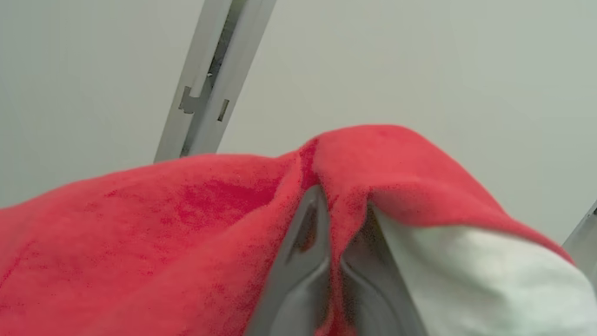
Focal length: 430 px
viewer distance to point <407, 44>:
67 cm
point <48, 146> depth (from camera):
59 cm
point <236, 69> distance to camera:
62 cm
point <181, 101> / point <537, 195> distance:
84 cm
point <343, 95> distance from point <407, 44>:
13 cm
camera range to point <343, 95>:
69 cm
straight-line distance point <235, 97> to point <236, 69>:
4 cm
